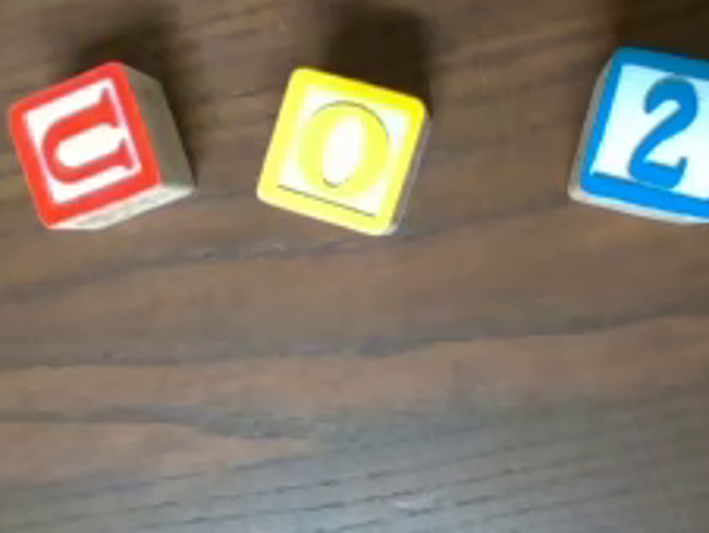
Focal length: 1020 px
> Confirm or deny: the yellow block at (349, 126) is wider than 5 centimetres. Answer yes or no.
No
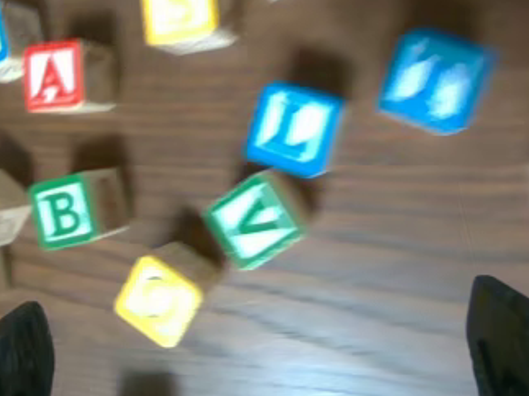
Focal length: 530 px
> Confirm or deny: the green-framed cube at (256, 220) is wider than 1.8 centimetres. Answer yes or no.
Yes
